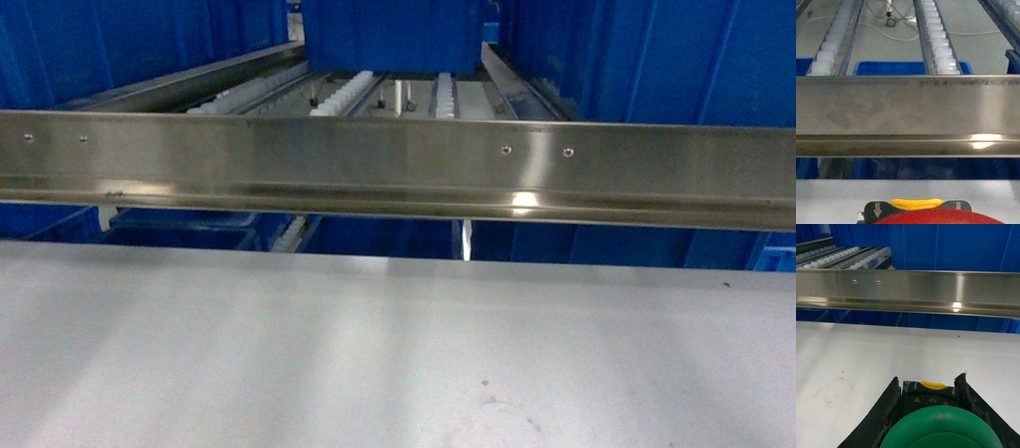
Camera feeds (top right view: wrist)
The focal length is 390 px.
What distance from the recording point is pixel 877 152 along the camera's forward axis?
1.378ft

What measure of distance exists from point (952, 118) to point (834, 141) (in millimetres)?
129

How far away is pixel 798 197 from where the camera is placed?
1.568 ft

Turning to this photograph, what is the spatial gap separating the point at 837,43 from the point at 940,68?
16.6 cm

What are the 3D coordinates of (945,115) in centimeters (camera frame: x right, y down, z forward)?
(3.7, 0.5, 40.1)

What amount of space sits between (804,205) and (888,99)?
18.8 cm

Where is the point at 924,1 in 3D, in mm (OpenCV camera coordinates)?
(29, -206, 756)

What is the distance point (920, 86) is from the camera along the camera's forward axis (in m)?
0.381

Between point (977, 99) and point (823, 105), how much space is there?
15.5 cm

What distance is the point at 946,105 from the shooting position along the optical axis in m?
0.394

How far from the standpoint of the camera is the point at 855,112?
395 mm

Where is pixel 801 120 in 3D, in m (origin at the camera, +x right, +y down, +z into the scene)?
(-0.112, 0.009, 0.400)

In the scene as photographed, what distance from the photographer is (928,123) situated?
40.6 centimetres

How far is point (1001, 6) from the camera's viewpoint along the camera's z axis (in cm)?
75.3

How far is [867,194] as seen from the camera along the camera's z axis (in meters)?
0.480

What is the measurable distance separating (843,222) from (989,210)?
7.12 inches

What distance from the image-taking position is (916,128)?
408 mm
